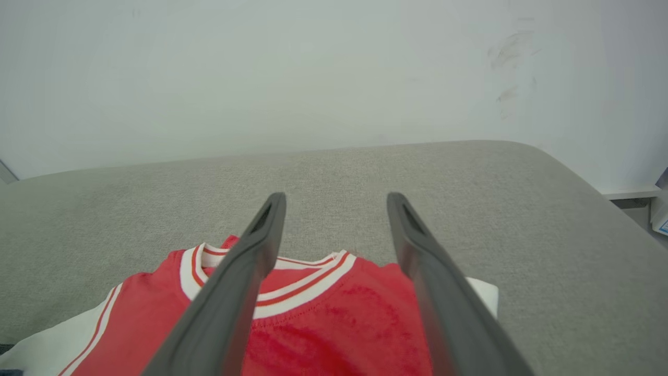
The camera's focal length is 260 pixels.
Can you see whether pixel (x=532, y=155) or pixel (x=324, y=80) is farther from the camera? pixel (x=324, y=80)
What depth does the camera see pixel (x=487, y=27) at (inches)? 18.8 inches
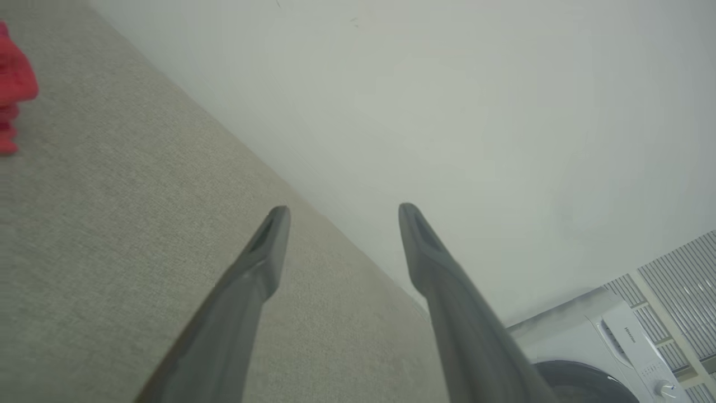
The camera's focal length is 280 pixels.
Can you see whether pixel (x=376, y=158) or pixel (x=502, y=377) is farther from the camera? pixel (x=376, y=158)
What depth does the camera see pixel (x=419, y=102) at (inches)? 23.5 inches
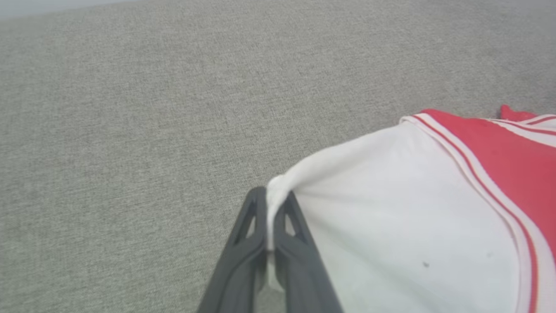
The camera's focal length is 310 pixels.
Can you see whether pixel (x=496, y=70) or pixel (x=51, y=287) is farther from the camera? pixel (x=496, y=70)
What depth does the camera see pixel (x=491, y=31) at (inches)? 12.2 inches
